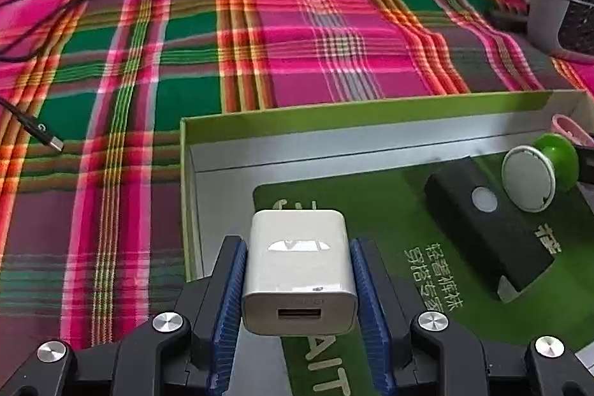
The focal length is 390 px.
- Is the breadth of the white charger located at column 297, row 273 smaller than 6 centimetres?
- Yep
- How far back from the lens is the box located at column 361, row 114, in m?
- 0.171 metres
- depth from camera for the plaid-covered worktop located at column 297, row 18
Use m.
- 0.270 metres
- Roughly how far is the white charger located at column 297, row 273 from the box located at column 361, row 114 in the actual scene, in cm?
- 8.9 centimetres
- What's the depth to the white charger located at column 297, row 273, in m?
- 0.101 metres
